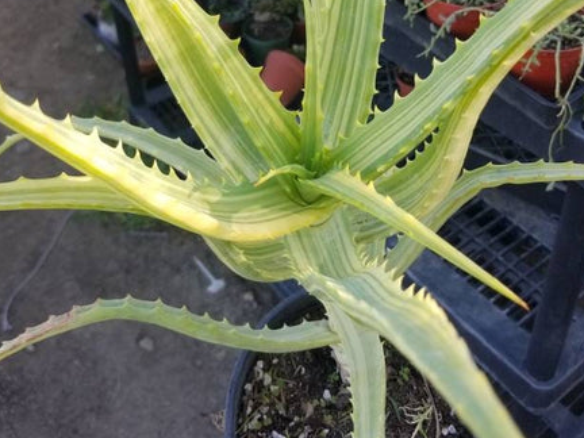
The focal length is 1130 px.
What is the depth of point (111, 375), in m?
1.77
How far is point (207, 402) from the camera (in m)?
1.73
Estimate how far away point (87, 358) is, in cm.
179.5
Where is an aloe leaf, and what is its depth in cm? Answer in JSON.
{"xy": [195, 62], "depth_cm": 97.5}
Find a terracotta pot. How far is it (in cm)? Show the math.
Pixel: (456, 15)
Edges: (425, 11), (500, 7)
Size in pixels = √((500 − 425)² + (11 − 7)²) = 75 px
True size ≈ 8.3 cm
Distance from the camera = focal length × true size ÷ size in pixels = 1130 × 8.3 ÷ 75 = 125.1 cm
